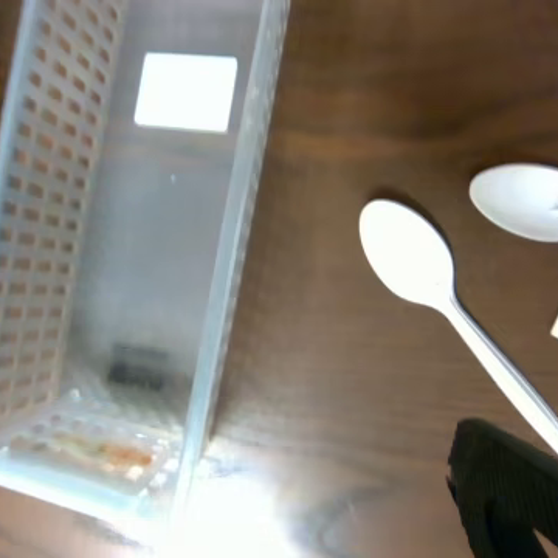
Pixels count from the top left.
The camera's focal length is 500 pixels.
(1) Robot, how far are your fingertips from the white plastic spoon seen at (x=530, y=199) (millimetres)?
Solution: ~252 mm.
